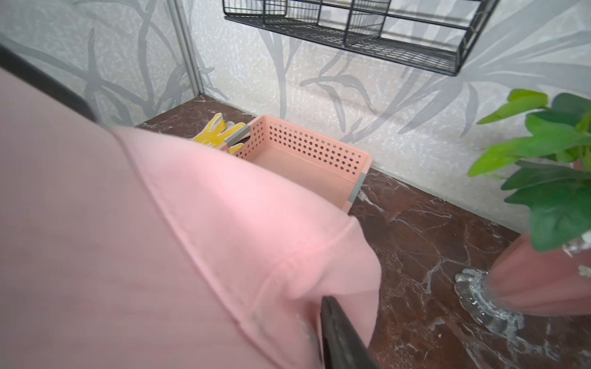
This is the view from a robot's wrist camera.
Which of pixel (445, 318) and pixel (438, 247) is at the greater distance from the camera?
Pixel (438, 247)
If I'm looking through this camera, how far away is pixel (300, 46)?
0.510 m
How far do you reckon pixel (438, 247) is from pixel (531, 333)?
0.152 m
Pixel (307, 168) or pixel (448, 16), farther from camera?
Pixel (307, 168)
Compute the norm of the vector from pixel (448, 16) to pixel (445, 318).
0.454 m
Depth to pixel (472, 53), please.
0.354 m
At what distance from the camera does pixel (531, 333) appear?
0.315 m
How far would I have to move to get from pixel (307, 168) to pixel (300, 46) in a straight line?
0.279 m
